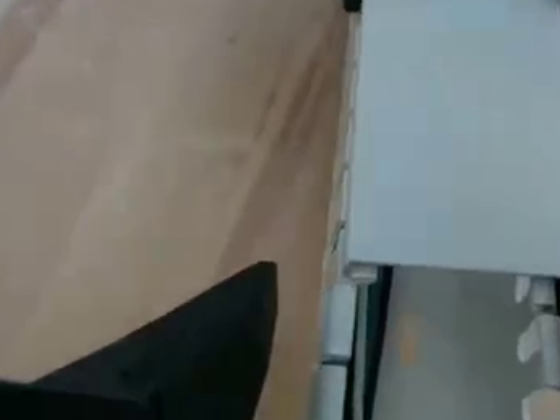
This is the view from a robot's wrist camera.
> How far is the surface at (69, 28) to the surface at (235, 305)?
160 mm.
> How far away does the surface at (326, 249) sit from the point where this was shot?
173 mm.
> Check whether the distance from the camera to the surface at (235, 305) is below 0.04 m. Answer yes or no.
No.
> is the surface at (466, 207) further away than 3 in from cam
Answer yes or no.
Yes.
